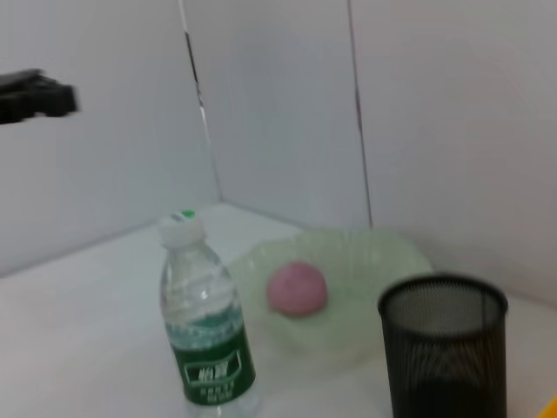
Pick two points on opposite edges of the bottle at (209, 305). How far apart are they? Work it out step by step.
True size ~ 5.8 cm
Edges: (163, 317), (239, 299)
Size in pixels = sqrt((239 - 163)**2 + (317 - 299)**2) = 78 px
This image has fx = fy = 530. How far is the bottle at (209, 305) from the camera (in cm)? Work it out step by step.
Depth = focal length * true size / size in pixels = 530 * 5.8 / 78 = 39.4 cm
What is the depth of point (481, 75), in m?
0.476
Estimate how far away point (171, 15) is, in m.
0.866
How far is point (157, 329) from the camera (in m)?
0.581
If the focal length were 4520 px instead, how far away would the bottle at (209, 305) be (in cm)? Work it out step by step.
Depth = focal length * true size / size in pixels = 4520 * 5.8 / 78 = 336.1 cm
